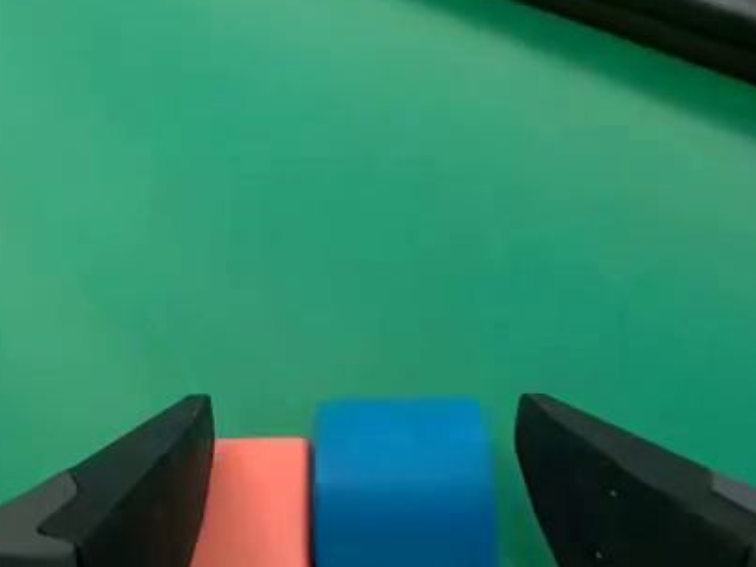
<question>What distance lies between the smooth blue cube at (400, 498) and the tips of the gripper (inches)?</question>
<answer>About 0.7 inches from the smooth blue cube at (400, 498).</answer>
